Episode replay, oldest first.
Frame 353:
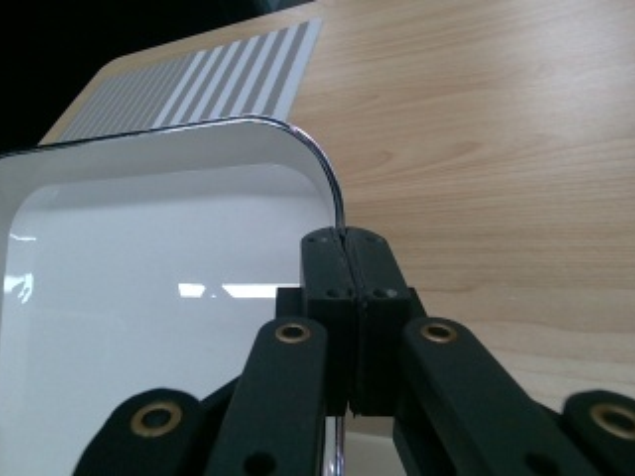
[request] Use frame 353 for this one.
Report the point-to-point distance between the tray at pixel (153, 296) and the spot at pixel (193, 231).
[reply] Looks like 2.9 cm.
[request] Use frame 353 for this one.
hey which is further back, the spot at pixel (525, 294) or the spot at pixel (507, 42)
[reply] Farther: the spot at pixel (507, 42)
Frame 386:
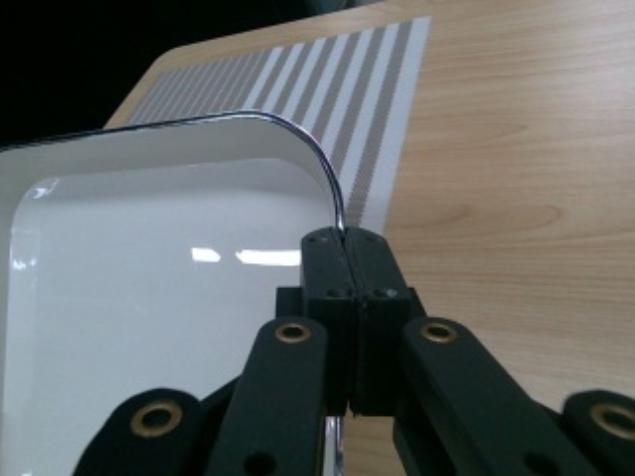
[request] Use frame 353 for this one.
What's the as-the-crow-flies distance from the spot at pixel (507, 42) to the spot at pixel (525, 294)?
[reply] The distance is about 19.4 cm.
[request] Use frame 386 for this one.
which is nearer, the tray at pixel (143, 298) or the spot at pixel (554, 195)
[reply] The closer one is the tray at pixel (143, 298).
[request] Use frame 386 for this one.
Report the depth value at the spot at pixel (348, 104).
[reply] Around 32.5 cm.
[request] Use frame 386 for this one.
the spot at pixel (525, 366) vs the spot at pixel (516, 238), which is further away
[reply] I think the spot at pixel (516, 238).
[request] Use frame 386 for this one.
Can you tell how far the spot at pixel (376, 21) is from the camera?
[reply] Roughly 38.3 cm.
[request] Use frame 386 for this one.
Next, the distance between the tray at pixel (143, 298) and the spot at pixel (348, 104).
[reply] Roughly 22.2 cm in a straight line.
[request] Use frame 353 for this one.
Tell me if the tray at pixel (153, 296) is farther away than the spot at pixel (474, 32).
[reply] no
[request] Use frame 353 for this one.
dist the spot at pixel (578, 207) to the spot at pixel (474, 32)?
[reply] Approximately 17.4 cm.
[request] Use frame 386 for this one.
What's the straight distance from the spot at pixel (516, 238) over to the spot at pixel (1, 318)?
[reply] The distance is about 23.1 cm.
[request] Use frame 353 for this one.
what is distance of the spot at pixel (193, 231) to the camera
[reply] Depth: 16.9 cm.
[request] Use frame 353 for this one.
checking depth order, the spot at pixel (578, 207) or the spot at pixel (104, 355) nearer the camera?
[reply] The spot at pixel (104, 355) is nearer.
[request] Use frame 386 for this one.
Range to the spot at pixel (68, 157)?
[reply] I'd say 17.3 cm.
